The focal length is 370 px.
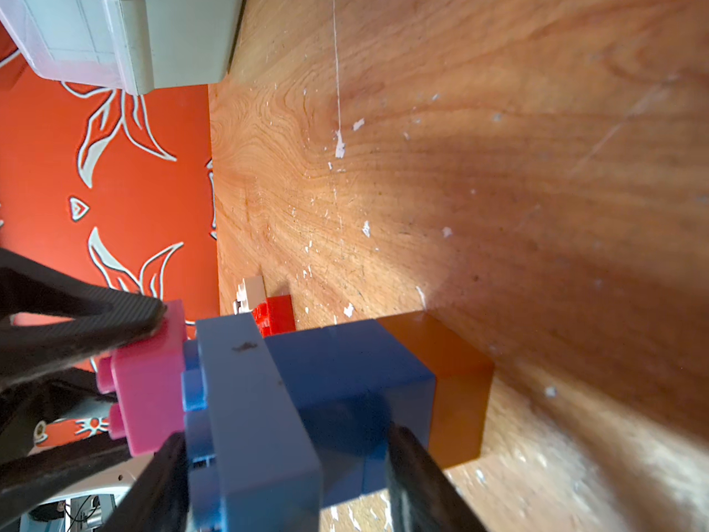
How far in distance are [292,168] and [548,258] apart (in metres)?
0.186

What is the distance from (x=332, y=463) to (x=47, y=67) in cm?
46.4

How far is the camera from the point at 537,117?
9.1cm

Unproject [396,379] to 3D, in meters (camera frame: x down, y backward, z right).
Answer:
(0.027, -0.100, 0.010)

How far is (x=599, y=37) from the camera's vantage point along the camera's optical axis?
78mm

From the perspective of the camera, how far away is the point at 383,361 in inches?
4.23

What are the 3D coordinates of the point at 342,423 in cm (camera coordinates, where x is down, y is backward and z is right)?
(3.5, -9.4, -0.4)

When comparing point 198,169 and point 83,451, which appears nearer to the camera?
point 83,451

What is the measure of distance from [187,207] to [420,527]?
718 mm

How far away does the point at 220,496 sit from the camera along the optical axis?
6.3 centimetres

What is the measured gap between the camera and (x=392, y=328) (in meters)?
0.125

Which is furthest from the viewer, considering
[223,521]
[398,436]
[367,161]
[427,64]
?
[367,161]

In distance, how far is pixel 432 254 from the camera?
0.424 ft

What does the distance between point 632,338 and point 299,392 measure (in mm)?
68

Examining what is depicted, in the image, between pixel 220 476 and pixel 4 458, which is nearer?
pixel 220 476

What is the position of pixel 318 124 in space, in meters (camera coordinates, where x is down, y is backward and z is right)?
(-0.074, -0.202, -0.021)

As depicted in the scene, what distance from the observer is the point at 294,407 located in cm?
8.3

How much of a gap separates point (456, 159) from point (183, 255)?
0.710 metres

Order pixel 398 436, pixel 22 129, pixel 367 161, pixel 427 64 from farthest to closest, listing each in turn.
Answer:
pixel 22 129 → pixel 367 161 → pixel 427 64 → pixel 398 436

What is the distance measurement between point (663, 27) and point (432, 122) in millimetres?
59

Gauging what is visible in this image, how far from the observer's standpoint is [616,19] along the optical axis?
75 millimetres

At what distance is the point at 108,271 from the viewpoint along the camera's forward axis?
0.660 meters

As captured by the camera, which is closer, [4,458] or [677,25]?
[677,25]
